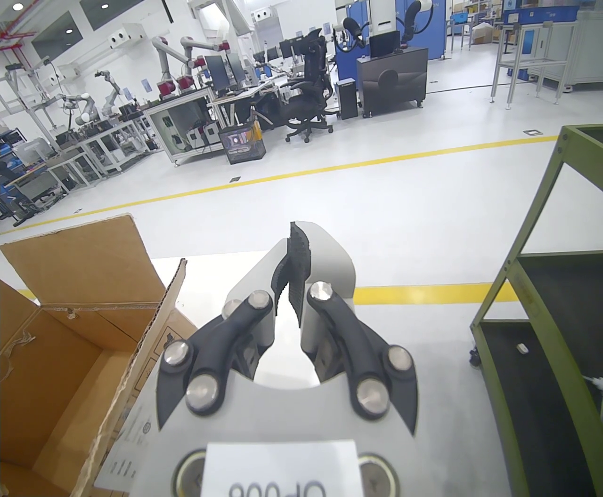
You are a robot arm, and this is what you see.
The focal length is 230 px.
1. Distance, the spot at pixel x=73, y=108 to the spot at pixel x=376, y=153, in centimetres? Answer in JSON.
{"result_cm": 603.3}
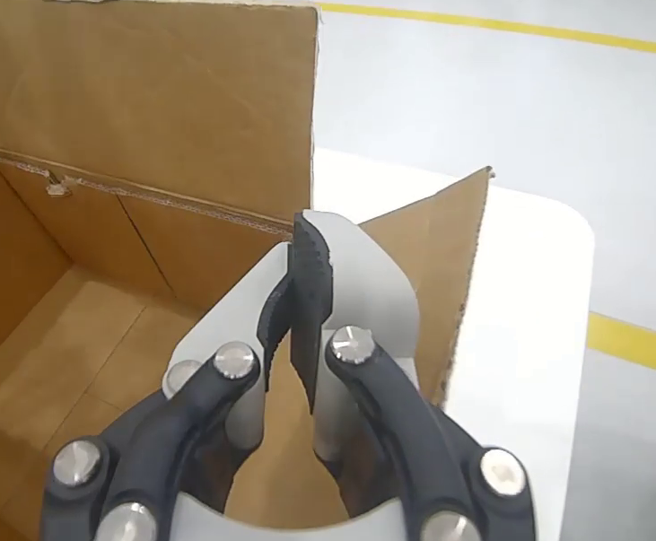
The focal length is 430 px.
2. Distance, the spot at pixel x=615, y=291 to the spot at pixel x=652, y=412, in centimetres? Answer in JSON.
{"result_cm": 30.2}
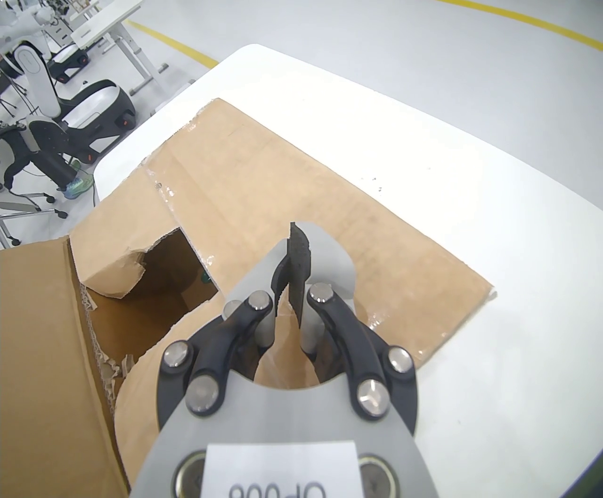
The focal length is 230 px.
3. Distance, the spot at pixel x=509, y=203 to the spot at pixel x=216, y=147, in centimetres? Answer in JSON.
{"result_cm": 35.6}
